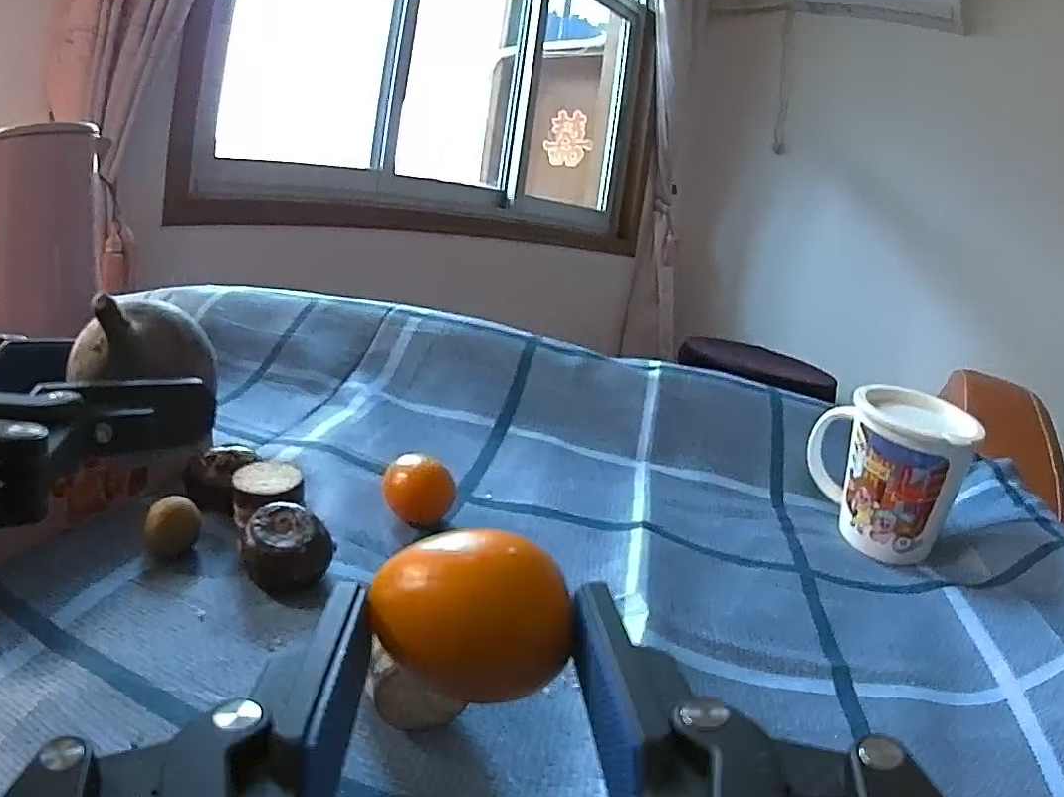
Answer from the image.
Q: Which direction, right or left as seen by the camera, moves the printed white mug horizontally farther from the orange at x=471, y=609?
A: right
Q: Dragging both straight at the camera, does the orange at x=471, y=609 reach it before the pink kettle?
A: yes
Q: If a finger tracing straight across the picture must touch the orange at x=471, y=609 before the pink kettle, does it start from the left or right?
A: right
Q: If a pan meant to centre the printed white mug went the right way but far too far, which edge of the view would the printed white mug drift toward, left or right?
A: left
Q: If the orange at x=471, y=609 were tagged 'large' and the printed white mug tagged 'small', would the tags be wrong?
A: yes
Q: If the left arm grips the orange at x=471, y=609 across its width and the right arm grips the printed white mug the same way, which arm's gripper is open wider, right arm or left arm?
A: right arm
